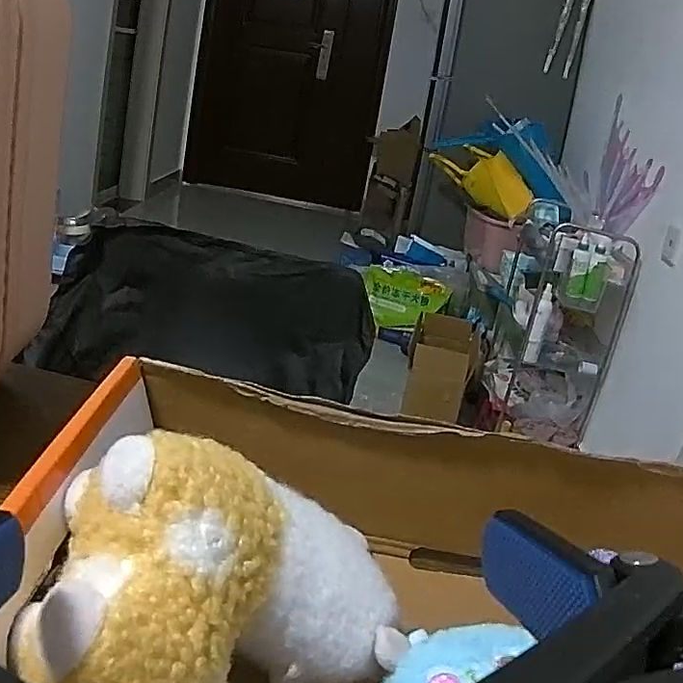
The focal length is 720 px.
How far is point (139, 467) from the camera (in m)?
0.191
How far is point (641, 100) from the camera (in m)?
1.780
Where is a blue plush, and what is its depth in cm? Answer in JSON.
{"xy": [449, 659], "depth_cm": 20.1}
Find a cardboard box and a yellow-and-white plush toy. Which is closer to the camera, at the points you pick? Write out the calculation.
Cardboard box: at (443, 354), depth ≈ 191.9 cm
Yellow-and-white plush toy: at (192, 560), depth ≈ 18.1 cm
Depths: 18.1 < 191.9
Answer: yellow-and-white plush toy
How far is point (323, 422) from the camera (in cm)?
29.0
